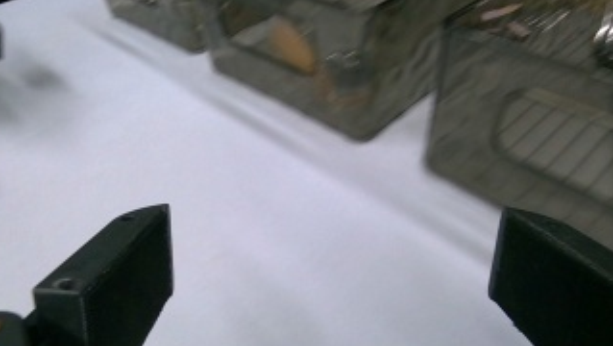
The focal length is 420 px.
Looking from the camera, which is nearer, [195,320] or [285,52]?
[195,320]

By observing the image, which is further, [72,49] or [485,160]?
[72,49]

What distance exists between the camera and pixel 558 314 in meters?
0.078

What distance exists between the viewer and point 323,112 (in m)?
0.248

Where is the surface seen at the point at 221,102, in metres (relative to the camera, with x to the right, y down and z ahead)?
(-0.058, -0.048, 0.285)

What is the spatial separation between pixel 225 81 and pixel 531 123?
0.200 metres

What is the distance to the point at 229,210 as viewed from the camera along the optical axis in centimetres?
21.2

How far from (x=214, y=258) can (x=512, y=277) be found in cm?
13.5

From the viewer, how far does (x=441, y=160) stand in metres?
0.211

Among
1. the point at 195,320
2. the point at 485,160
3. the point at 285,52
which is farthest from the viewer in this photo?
the point at 285,52

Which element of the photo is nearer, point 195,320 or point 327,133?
point 195,320

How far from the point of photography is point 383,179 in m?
0.219

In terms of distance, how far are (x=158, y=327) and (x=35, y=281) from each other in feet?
0.232

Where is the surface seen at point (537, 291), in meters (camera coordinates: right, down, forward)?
(0.045, 0.023, 0.082)

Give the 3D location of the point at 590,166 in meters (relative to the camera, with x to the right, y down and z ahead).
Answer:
(0.144, -0.003, 0.216)

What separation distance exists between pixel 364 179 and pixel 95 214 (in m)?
0.144

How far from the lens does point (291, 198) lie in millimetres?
214

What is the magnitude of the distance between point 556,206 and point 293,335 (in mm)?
120

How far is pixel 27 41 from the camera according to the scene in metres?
0.393

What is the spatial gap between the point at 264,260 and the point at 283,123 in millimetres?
101

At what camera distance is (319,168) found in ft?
0.752

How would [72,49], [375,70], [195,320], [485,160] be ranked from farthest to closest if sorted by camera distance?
[72,49] → [375,70] → [485,160] → [195,320]

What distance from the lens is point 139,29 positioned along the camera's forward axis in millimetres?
388
